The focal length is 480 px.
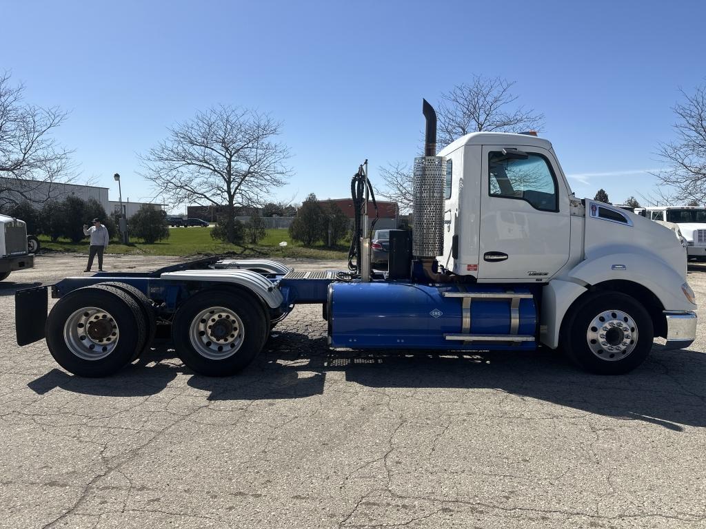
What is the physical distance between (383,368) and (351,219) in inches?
1015

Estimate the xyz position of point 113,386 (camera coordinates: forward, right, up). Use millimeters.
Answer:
(5191, -2595, -1325)

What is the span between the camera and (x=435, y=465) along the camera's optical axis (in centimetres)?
353

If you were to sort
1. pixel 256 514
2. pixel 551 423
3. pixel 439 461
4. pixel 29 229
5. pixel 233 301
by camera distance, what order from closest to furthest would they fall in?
pixel 256 514 → pixel 439 461 → pixel 551 423 → pixel 233 301 → pixel 29 229

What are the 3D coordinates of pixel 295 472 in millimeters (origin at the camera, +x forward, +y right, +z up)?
(3432, -412, -1488)

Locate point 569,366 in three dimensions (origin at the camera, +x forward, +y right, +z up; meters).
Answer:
(6.02, 2.72, -1.28)

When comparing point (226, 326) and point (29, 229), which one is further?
point (29, 229)

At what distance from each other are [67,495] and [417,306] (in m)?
3.75

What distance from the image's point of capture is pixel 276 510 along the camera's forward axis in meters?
2.97

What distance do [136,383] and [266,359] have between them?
5.16ft

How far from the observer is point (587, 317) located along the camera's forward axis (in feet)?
18.2

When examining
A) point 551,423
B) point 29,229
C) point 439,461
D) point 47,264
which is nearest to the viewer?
point 439,461

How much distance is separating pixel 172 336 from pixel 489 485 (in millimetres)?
3851

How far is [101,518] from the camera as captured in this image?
287 centimetres

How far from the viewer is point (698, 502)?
3061 mm

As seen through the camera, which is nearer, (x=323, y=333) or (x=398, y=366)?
(x=398, y=366)

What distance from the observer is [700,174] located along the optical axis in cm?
2186

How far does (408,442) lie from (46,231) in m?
31.4

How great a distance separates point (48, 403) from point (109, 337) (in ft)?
3.35

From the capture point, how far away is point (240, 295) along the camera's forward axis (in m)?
5.60

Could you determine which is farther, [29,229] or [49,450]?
[29,229]

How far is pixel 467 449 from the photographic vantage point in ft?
12.4

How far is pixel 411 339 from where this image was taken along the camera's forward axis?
561 cm
